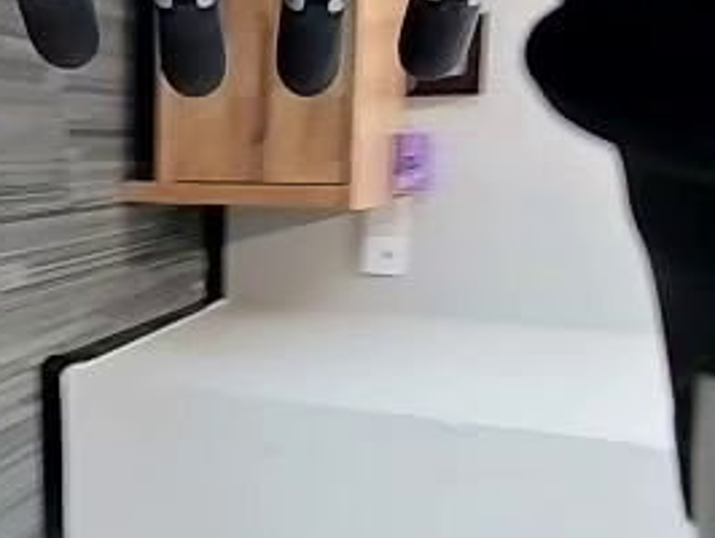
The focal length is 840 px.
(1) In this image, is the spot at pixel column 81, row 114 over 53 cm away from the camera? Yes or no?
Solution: Yes
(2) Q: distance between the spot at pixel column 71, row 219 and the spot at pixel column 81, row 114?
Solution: 15 cm
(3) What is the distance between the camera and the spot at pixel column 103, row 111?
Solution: 122 cm
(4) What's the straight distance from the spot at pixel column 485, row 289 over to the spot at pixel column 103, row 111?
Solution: 72 cm
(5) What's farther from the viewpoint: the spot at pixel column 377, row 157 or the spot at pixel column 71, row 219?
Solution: The spot at pixel column 377, row 157
